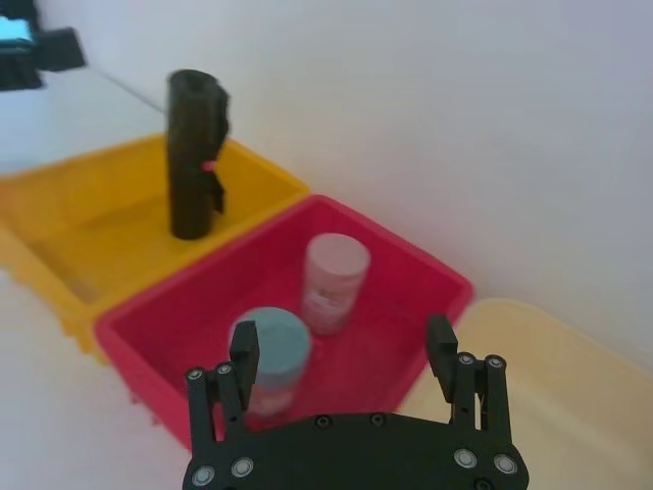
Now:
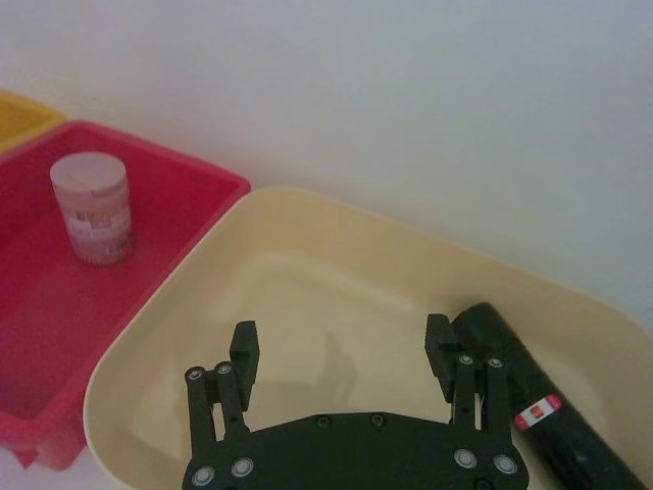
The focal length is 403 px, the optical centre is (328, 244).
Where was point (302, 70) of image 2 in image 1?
[548, 183]
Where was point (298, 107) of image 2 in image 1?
[531, 216]
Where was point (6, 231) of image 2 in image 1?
[249, 285]
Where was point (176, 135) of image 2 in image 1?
[391, 215]
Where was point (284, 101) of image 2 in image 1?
[516, 207]
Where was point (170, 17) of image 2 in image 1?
[423, 116]
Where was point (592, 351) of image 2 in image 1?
out of view
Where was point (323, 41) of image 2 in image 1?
[584, 161]
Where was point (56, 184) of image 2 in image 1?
[312, 260]
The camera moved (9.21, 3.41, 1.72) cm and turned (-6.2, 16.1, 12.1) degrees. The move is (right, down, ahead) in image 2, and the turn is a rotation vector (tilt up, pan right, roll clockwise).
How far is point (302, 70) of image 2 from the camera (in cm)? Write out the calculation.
Same point in image 1: (548, 183)
Lens distortion: small
With the camera's turn undone = (548, 183) rotated by (6.2, -16.1, -12.1) degrees = (402, 115)
Parallax in x = 402 - 302 = 100 px
Pixels from centre = 402 - 328 = 74 px
Depth = (focal length * move right - pixels from centre * move ahead) / parallax = (403 * 9.21 - 74 * 1.72) / 100 = (3711.63 - 127.28) / 100 = 3584.35 / 100 = 35.8 cm
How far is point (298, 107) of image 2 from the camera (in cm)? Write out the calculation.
Same point in image 1: (531, 216)
Lens distortion: small
With the camera's turn undone = (531, 216) rotated by (6.2, -16.1, -12.1) degrees = (393, 149)
Parallax in x = 393 - 298 = 95 px
Pixels from centre = 393 - 328 = 65 px
Depth = (focal length * move right - pixels from centre * move ahead) / parallax = (403 * 9.21 - 65 * 1.72) / 95 = (3711.63 - 111.8) / 95 = 3599.83 / 95 = 37.9 cm
